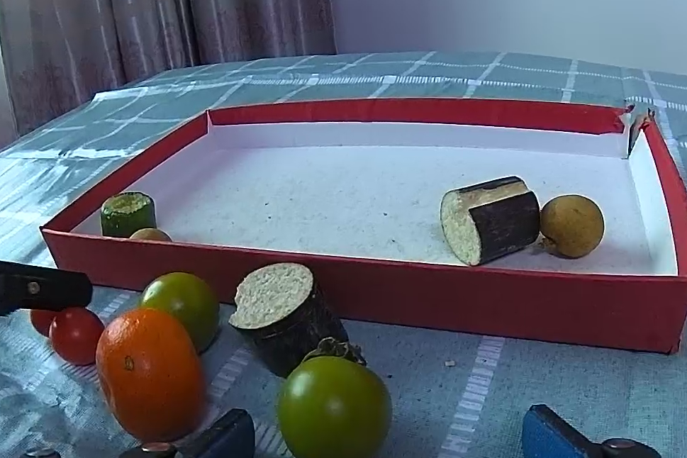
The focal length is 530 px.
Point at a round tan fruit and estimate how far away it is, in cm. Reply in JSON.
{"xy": [573, 227], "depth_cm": 22.1}
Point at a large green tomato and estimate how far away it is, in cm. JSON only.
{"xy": [335, 415], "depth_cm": 14.1}
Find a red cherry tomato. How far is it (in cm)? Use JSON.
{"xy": [76, 334], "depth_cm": 19.6}
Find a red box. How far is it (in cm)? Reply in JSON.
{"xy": [509, 308], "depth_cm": 18.6}
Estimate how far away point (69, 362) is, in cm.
19.9
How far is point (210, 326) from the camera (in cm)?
20.0
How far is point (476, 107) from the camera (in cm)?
33.1
